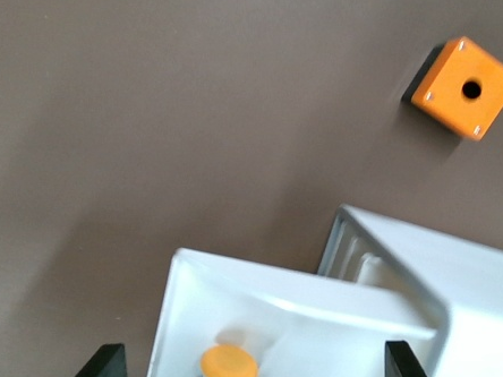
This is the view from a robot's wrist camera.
In this image, is the orange cube at (x=463, y=87) less than 20 cm from the tips of the fingers? no
The gripper needs to line up with the point at (x=227, y=376); what side-to-side move does that take? 2.6 cm to the left
Would a 18 cm advance of the TCP along its approach vector fall short of the point at (x=227, y=376)? no
Compute the up-down displacement of the point at (x=227, y=376) from the gripper's pointing axis in the end effector's frame. 7.5 cm down
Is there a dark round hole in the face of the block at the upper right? Yes, there is.
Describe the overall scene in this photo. A plain brownish-grey surface fills most of the view, with an orange and black block near the upper right. At the lower right are white box-like containers or drawers, one of which has a rounded orange object inside. Two dark gripper tips poke in at the bottom edge.
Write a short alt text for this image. Robot gripper view of an orange and black block and white open containers on a brownish-grey surface.
